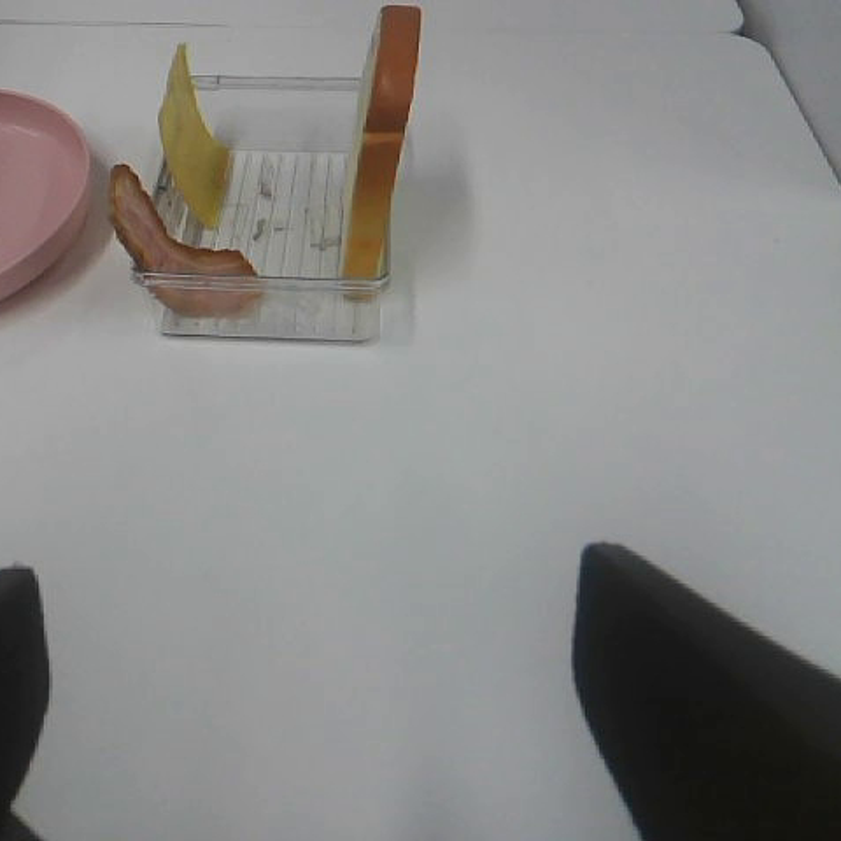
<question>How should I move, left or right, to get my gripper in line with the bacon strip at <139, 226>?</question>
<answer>It's left for the bacon strip at <139, 226>.</answer>
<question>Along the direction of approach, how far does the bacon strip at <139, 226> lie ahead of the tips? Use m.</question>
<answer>0.342 meters.</answer>
